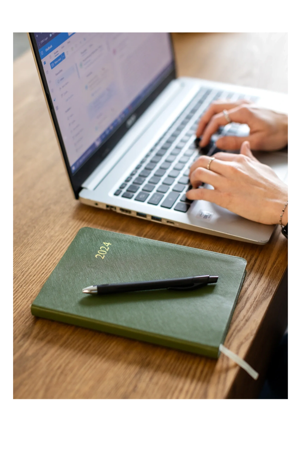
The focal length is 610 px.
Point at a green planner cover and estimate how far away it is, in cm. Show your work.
Pixel: (143, 307)
Edge pixels: (49, 278), (233, 303)
Apparent size = sqrt((233 - 49)^2 + (303 - 278)^2) = 186 px
Physical size: about 19.0 cm
Depth = focal length * physical size / apparent size = 610 * 19.0 / 186 = 62.3 cm
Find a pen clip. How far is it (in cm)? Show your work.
Pixel: (187, 287)
Edge pixels: (167, 289), (206, 284)
Apparent size = sqrt((206 - 167)^2 + (289 - 284)^2) = 39 px
Physical size: about 4.0 cm
Depth = focal length * physical size / apparent size = 610 * 4.0 / 39 = 62.6 cm
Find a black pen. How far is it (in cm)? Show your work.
Pixel: (152, 285)
Edge pixels: (81, 291), (217, 279)
Apparent size = sqrt((217 - 81)^2 + (291 - 279)^2) = 137 px
Physical size: about 13.9 cm
Depth = focal length * physical size / apparent size = 610 * 13.9 / 137 = 61.9 cm
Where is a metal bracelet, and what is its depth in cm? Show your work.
Pixel: (282, 213)
Edge pixels: (280, 225), (287, 200)
Apparent size = sqrt((287 - 280)^2 + (225 - 200)^2) = 26 px
Physical size: about 2.9 cm
Depth = focal length * physical size / apparent size = 610 * 2.9 / 26 = 68.0 cm
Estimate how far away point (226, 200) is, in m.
0.713
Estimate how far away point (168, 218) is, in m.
0.720
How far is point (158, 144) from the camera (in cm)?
84.5
